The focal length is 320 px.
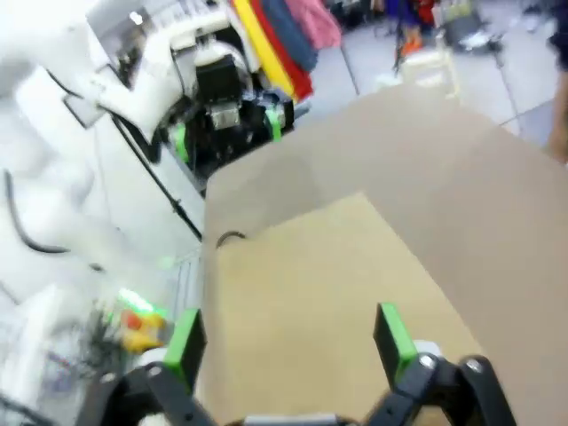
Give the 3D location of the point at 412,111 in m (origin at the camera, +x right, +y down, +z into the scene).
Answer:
(0.273, -0.231, 0.623)

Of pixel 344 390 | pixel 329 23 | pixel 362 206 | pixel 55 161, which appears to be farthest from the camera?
pixel 329 23

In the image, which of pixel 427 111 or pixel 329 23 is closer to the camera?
pixel 427 111

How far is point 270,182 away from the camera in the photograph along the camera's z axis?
653 millimetres

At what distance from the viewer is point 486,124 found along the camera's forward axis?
481 mm

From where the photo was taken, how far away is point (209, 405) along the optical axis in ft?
1.12

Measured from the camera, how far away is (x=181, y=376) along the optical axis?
0.10m

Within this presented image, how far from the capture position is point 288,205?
1.849ft

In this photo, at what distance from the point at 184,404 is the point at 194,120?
0.34 metres

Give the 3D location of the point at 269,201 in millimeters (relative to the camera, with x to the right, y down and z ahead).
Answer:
(-28, -35, 604)

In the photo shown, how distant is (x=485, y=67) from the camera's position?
2.53 m

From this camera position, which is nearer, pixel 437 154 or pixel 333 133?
pixel 437 154

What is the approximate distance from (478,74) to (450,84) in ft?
2.60

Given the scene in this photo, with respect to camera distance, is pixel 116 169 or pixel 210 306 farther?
pixel 116 169

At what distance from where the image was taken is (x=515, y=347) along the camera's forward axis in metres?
0.23

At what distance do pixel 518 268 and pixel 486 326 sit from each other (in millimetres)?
79

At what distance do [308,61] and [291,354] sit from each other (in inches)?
65.13

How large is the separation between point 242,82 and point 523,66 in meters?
3.39

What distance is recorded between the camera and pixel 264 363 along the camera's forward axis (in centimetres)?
24.2

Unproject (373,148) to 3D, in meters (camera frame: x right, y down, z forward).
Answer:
(0.167, -0.134, 0.580)

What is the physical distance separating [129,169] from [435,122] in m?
0.85

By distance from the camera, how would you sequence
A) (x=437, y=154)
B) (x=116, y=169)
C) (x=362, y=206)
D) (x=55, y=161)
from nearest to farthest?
(x=362, y=206) < (x=437, y=154) < (x=55, y=161) < (x=116, y=169)

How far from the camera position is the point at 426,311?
8.72 inches
